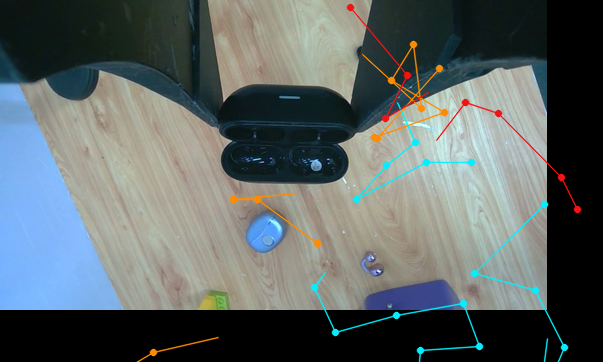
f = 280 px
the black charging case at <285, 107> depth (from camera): 5 inches
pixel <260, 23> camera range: 14 inches
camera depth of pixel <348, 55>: 13 inches
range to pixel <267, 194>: 15 inches
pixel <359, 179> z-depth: 14 inches
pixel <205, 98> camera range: 4 inches
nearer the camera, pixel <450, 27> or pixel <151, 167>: pixel <450, 27>
